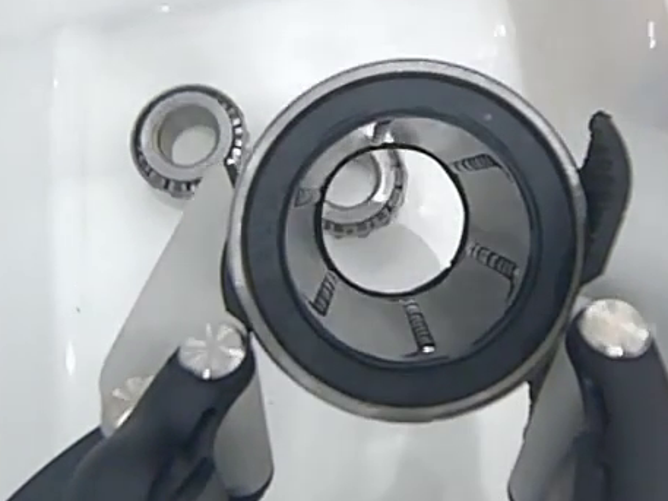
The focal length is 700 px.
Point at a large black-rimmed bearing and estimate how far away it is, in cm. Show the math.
Location: (440, 346)
Endpoints: (381, 416), (431, 62)
Apparent size = √((431 - 381)² + (416 - 62)²) = 358 px
Physical size ≈ 5.2 cm
Distance = focal length · physical size / apparent size = 700 · 5.2 / 358 = 10.2 cm
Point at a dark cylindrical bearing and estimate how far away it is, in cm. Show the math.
Location: (187, 127)
Endpoints: (134, 163), (242, 114)
Apparent size = √((242 - 134)² + (163 - 114)²) = 119 px
Physical size ≈ 3.8 cm
Distance = focal length · physical size / apparent size = 700 · 3.8 / 119 = 22.4 cm
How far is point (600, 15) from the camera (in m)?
0.188
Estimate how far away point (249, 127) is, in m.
0.244
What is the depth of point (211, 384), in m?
0.085
